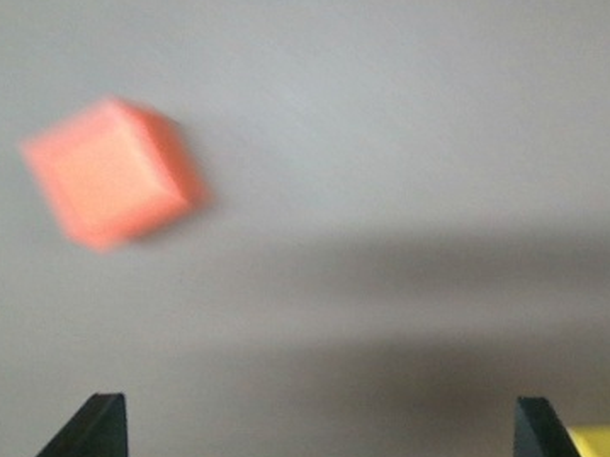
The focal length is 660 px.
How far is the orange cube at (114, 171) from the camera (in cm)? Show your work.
Real size ≈ 6.6 cm
Edges: (52, 205), (179, 138)
Size in the image = √((179 - 52)² + (205 - 138)²) = 144 px
Depth = focal length × real size / size in the image = 660 × 6.6 / 144 = 30.2 cm
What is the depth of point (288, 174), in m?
0.335
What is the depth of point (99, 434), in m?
0.135
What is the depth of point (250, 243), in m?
0.336
